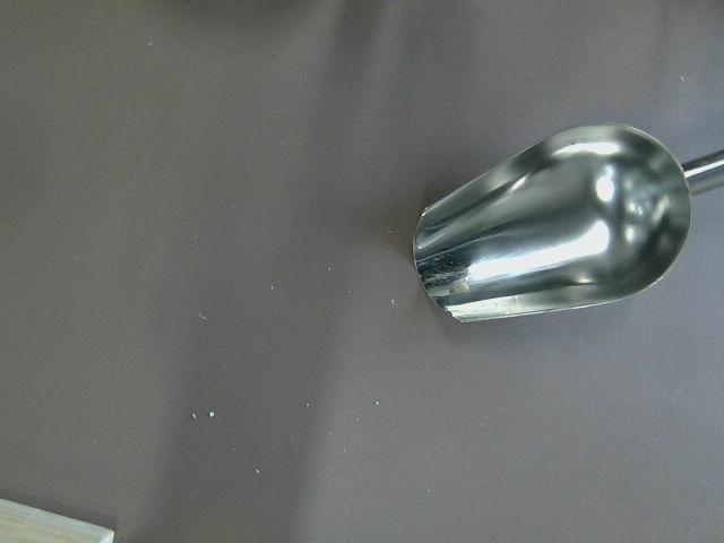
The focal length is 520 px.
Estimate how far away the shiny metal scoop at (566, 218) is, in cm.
28.1
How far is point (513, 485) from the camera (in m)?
0.32
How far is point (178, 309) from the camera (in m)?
0.32
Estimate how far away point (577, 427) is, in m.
0.32
